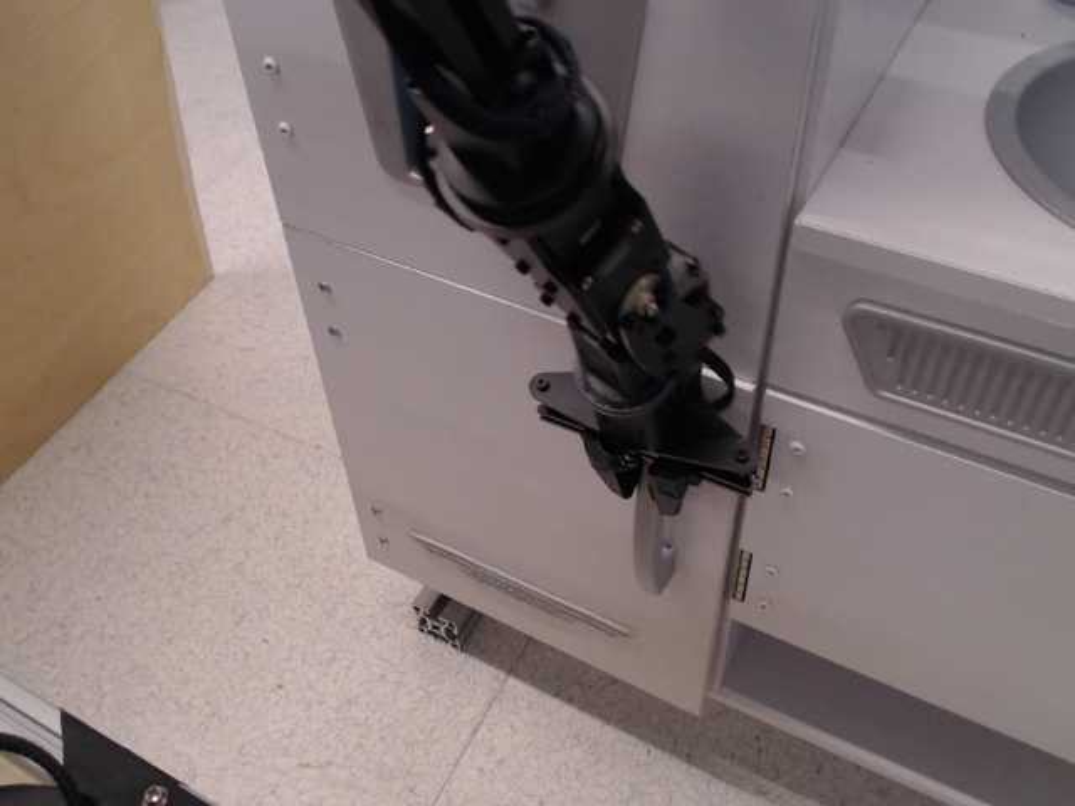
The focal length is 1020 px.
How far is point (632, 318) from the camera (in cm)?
32.0
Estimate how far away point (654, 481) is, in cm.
43.6
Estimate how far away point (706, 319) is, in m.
0.356
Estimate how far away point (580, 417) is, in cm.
42.9
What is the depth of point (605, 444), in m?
0.441
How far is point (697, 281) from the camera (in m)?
0.355
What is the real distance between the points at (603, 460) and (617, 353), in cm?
10.5
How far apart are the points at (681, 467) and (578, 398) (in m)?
0.052
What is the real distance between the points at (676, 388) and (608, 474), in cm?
6.7
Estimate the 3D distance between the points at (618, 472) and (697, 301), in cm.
12.0
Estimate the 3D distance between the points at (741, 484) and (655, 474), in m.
0.036
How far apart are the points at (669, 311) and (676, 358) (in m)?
0.030
